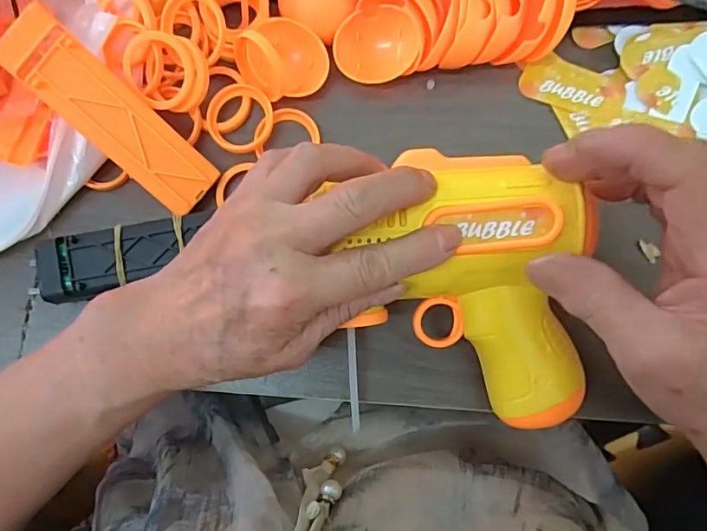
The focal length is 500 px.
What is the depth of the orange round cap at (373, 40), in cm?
26.7
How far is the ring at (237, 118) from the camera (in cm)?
27.1
